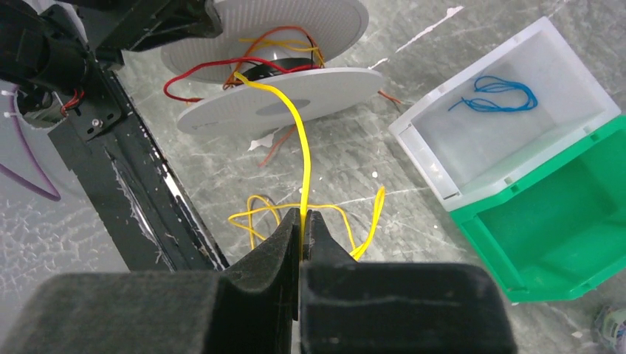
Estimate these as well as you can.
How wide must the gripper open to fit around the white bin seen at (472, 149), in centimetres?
The white bin seen at (472, 149) has a width of 12.0 cm.
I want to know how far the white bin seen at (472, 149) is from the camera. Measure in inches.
Relative to the camera, the white bin seen at (472, 149) sits at a depth of 15.4 in.
